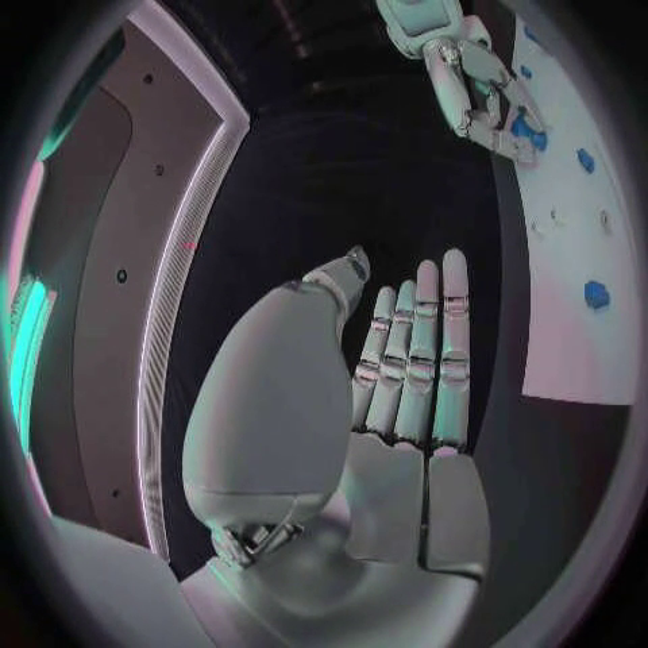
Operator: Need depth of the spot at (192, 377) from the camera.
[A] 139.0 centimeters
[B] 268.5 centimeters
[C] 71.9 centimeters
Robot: C
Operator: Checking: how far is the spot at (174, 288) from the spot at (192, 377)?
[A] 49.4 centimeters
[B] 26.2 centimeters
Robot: A
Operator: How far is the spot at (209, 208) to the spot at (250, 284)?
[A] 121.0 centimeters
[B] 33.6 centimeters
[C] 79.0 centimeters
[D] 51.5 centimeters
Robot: C
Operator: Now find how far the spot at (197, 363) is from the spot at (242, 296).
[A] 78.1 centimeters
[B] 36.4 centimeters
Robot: B
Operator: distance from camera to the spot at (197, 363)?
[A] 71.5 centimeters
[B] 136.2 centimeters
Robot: A
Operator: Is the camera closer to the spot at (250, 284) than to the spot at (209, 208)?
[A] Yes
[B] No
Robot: A
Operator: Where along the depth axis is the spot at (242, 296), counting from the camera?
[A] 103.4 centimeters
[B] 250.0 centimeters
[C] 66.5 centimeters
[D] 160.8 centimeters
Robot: C
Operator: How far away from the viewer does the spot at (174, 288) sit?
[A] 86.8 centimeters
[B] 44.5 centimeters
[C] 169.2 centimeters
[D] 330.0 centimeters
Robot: A
